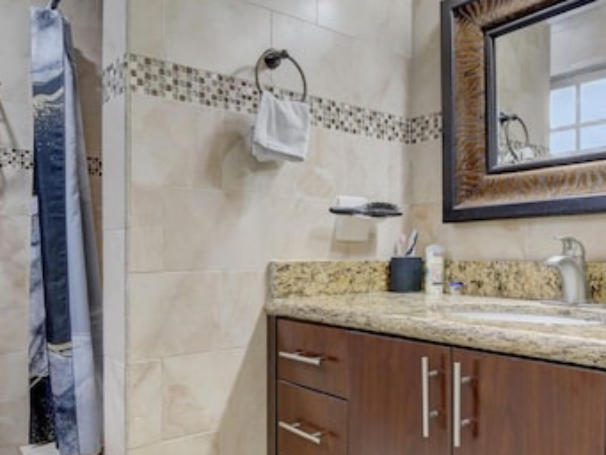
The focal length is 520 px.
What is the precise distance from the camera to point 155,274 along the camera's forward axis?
1198 mm

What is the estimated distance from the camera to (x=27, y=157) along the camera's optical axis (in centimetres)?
220

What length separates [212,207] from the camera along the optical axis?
131 cm

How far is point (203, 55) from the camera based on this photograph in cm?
132

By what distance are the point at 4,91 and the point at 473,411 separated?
7.17ft

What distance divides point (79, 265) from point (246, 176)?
2.61 feet

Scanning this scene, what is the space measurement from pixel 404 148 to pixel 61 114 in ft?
4.11

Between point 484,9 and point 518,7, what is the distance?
0.35ft

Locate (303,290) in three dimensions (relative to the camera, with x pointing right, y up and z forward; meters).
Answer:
(0.00, -0.18, 1.46)

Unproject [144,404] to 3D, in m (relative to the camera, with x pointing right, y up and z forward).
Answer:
(-0.38, -0.42, 1.17)

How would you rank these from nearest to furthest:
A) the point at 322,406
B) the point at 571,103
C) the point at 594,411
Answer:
the point at 594,411, the point at 322,406, the point at 571,103

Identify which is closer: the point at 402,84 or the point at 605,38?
the point at 605,38

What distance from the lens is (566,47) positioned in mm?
1503

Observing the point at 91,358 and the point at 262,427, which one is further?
the point at 91,358

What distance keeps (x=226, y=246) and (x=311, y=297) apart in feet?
0.98

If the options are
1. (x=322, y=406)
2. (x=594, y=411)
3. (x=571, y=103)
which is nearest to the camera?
(x=594, y=411)

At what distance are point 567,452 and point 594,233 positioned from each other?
76cm

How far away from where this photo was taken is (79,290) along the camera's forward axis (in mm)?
1760

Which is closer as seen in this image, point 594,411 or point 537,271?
point 594,411

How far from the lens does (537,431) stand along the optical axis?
848 millimetres

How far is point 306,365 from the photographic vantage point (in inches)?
49.9

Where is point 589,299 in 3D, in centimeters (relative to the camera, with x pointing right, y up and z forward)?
(72, -19, 137)

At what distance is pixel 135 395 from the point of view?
45.5 inches
